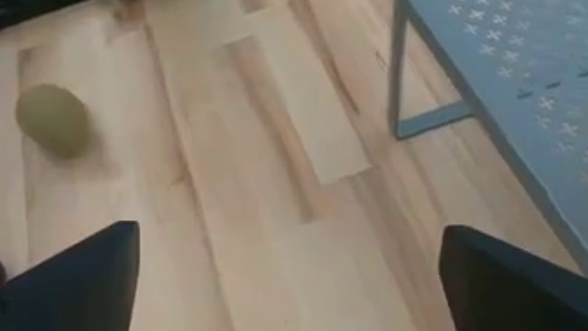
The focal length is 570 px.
more distant of point (105, 88) / point (485, 177): Point (105, 88)
depth reading for point (321, 323): 38.0 centimeters
point (165, 235) range from camera: 42.7 centimeters
depth at point (237, 104): 48.8 centimeters
depth of point (342, 317): 38.1 centimeters
depth to point (4, 93): 52.7 centimeters
true distance point (105, 88) to point (237, 104): 13.1 centimeters
